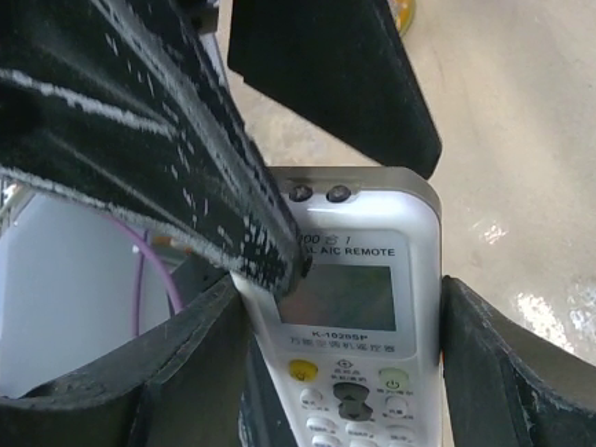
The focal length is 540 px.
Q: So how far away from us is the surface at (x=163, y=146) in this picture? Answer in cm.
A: 10.1
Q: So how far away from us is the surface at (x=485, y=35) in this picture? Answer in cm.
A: 34.4
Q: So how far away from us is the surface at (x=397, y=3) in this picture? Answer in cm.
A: 38.2
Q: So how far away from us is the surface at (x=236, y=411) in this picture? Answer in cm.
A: 12.6
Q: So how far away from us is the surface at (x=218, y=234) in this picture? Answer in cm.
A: 10.5
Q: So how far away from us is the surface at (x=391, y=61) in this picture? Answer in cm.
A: 13.2
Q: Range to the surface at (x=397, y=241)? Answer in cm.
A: 10.7
